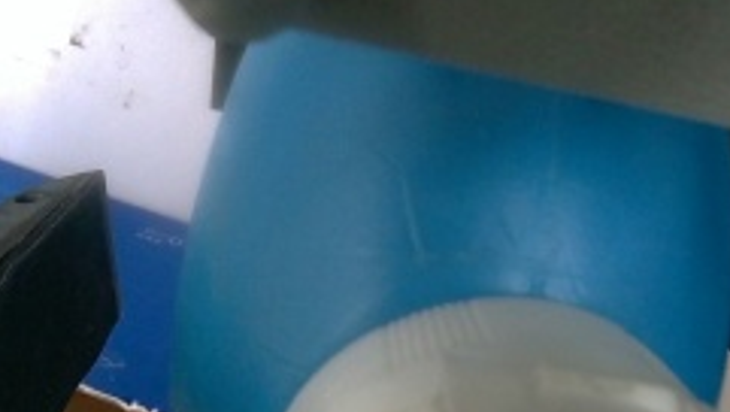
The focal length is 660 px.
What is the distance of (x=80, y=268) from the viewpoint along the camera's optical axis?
0.089m

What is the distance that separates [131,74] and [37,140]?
2.63 inches

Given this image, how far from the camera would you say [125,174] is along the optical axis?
368mm

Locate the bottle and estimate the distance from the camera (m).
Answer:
(431,201), 0.064 m

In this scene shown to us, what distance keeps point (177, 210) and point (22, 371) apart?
31.0 centimetres

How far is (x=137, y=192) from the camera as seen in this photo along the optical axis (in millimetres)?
372

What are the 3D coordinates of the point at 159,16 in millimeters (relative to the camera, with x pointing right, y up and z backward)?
(-110, 101, -341)

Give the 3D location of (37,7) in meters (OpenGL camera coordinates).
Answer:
(-0.174, 0.105, -0.336)

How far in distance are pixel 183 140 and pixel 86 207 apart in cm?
28.3

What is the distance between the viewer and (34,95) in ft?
1.152

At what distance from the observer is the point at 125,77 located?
1.150 ft

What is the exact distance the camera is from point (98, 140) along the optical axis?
36.1cm

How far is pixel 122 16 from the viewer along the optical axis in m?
0.340

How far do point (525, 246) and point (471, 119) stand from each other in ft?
0.044

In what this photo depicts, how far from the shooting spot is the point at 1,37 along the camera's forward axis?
1.117 ft
